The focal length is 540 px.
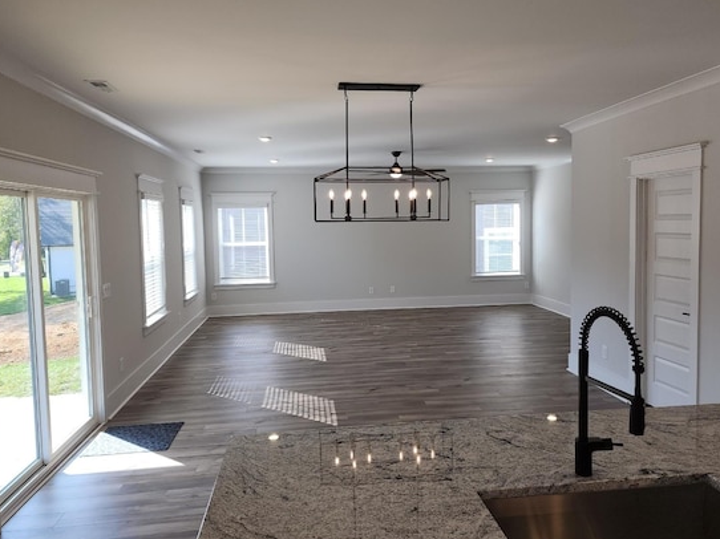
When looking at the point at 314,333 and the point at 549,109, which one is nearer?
the point at 549,109

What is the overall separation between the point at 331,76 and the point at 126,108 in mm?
1973

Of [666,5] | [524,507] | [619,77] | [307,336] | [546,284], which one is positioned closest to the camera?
[524,507]

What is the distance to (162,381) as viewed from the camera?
579 cm

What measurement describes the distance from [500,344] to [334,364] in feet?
7.42

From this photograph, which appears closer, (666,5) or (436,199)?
(666,5)

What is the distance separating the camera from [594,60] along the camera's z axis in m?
3.22

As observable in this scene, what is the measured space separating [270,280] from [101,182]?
521cm

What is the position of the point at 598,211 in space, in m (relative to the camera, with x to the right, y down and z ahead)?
(2.32, -0.56, 5.16)

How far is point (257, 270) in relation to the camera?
981cm

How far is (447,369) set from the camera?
19.5 feet

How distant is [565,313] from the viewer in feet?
29.3

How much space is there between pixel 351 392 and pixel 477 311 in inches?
190

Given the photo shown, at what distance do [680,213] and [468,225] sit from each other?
19.4 ft

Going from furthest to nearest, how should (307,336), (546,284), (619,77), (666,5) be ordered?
1. (546,284)
2. (307,336)
3. (619,77)
4. (666,5)

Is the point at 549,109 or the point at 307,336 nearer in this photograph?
the point at 549,109

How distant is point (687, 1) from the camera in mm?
2336

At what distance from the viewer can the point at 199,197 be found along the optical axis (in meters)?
9.34

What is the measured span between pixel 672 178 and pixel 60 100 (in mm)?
4634

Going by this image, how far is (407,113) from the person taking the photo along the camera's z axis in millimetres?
4759

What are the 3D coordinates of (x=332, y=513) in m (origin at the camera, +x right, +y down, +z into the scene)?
(-0.06, 0.58, 1.29)

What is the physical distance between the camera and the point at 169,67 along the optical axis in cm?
333

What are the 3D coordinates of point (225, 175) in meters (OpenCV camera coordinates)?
(-2.35, -1.64, 9.56)
